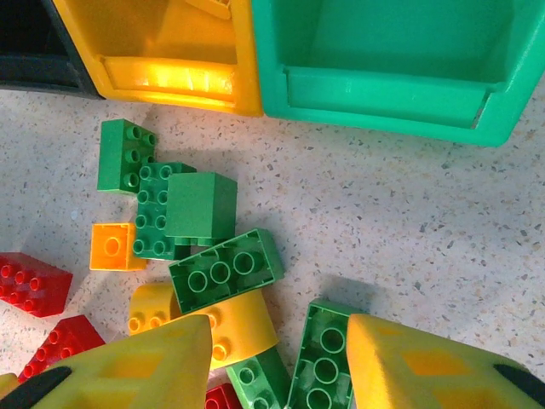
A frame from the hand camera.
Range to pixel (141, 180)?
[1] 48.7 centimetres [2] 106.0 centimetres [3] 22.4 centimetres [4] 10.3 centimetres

3

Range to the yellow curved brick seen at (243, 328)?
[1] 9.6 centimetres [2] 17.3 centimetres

2

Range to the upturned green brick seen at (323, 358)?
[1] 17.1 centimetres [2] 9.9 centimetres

1

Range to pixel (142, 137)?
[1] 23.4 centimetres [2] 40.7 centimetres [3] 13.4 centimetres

1

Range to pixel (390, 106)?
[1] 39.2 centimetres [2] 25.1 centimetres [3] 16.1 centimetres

3

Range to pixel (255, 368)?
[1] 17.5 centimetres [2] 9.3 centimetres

1

